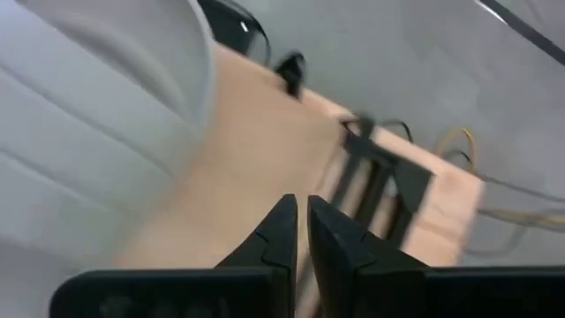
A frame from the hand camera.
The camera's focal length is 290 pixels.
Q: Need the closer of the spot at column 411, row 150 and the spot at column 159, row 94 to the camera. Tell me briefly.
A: The spot at column 159, row 94 is closer.
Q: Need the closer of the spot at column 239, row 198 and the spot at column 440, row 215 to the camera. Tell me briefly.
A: The spot at column 239, row 198 is closer.
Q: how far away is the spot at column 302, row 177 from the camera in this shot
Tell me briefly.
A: The depth is 13.8 in.
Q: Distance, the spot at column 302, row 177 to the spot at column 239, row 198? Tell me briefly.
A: I get 3.1 in.
